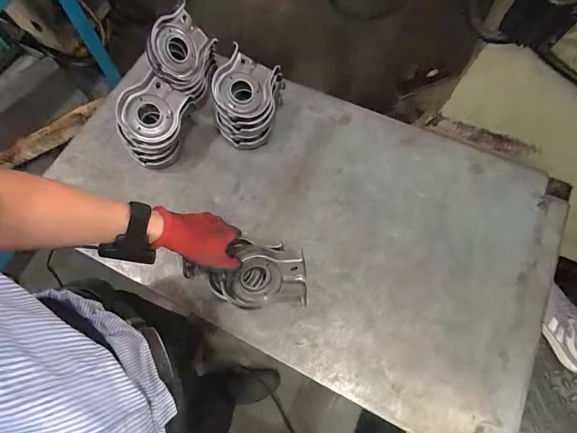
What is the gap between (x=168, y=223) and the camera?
0.40 m

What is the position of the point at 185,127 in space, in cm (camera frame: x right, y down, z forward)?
(-20.4, -17.4, 63.7)

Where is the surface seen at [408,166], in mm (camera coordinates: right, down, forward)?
(217, -91, 613)

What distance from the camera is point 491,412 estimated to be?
1.549ft

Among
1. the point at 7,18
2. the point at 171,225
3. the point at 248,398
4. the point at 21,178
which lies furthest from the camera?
the point at 7,18

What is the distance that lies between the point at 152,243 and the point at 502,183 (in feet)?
1.95

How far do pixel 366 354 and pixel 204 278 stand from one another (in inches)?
11.14

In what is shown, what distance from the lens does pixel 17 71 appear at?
54.04 inches

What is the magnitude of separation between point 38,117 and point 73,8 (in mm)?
474

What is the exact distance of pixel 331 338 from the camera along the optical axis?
1.664ft

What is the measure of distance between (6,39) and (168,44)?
140.3 cm

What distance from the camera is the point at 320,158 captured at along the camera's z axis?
61.7cm

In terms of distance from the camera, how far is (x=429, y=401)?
48.2 cm

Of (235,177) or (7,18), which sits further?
(7,18)

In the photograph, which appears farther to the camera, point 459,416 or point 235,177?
point 235,177

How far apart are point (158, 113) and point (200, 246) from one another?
1.040 ft

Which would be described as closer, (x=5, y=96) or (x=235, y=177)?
(x=235, y=177)

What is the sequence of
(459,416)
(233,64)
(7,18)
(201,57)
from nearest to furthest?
(459,416)
(233,64)
(201,57)
(7,18)

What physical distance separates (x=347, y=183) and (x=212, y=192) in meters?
0.25

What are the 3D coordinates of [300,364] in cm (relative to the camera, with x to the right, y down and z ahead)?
(1.7, 22.7, 49.2)

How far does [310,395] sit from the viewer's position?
3.757 ft

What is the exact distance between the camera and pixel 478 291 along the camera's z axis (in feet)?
1.76

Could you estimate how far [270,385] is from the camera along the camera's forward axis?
3.666 feet
